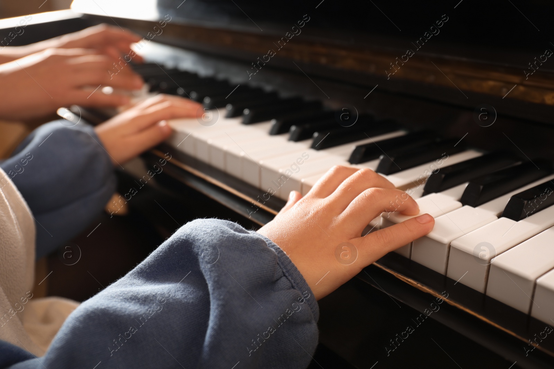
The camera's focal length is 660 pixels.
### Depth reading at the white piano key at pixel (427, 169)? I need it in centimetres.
53.1 cm.

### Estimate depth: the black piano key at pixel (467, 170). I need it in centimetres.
51.1 cm.

